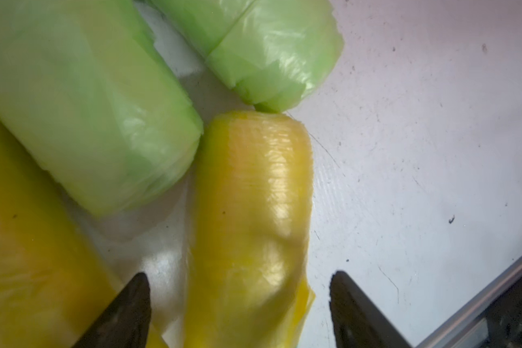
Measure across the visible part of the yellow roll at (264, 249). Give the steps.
Actual size ≈ 4.6 cm
Edges: (190, 245), (306, 252)
Size in the image = √((306 - 190)² + (252 - 245)²) = 116 px
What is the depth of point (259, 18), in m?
0.09
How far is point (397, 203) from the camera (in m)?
0.18
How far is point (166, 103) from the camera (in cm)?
8.1
